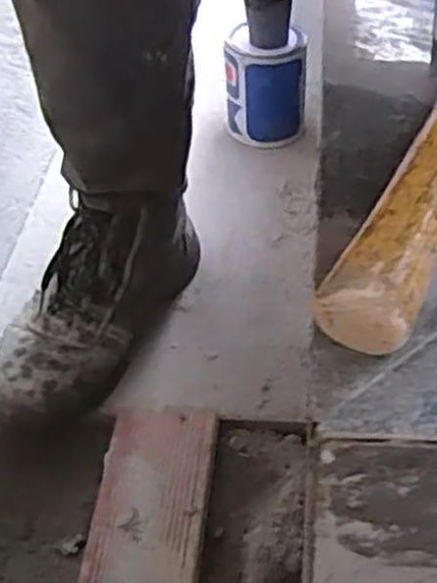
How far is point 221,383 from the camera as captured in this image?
2.264ft

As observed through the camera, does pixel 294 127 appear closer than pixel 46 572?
No

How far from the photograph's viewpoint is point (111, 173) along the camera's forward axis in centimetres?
58.0

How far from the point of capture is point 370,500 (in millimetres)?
254

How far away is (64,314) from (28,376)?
69 mm

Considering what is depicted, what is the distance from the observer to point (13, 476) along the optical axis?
2.072 ft

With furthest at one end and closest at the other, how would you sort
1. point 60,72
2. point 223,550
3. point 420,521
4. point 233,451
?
point 233,451 → point 223,550 → point 60,72 → point 420,521

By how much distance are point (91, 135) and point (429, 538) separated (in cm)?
37.9

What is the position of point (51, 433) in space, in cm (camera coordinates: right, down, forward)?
(-14.6, 12.8, 65.8)

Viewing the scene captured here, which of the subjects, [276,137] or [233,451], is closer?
[233,451]

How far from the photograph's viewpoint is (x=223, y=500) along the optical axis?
0.608m

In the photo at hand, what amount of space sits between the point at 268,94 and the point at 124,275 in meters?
0.386

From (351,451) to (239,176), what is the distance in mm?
702

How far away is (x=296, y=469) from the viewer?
61.9 cm

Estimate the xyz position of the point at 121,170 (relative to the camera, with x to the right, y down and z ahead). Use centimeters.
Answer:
(-7.2, -9.0, 58.1)

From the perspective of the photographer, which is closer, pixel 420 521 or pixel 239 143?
pixel 420 521

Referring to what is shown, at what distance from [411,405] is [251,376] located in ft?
1.522

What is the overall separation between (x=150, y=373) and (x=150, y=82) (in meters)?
0.287

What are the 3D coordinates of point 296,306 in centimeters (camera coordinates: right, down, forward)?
(8.2, 1.7, 75.3)

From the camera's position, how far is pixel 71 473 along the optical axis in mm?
664

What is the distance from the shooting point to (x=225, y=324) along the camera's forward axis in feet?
2.446

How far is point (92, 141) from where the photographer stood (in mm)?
545

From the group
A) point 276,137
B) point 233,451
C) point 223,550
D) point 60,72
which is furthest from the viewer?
point 276,137
